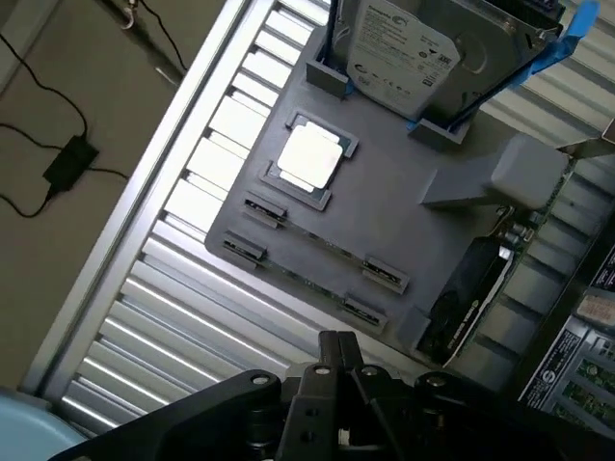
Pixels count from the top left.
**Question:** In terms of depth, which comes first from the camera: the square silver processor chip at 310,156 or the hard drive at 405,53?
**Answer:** The hard drive is the nearer one.

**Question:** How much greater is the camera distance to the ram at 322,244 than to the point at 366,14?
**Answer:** The ram at 322,244 is 4.2 in farther back.

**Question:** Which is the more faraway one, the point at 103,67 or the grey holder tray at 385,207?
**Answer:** The point at 103,67.

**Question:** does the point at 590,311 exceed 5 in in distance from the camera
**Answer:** Yep

